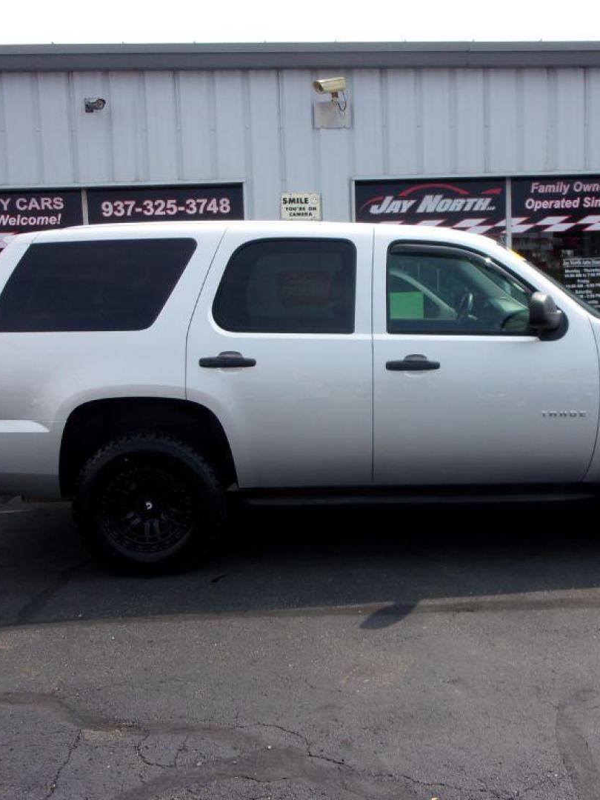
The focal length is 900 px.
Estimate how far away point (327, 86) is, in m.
8.797
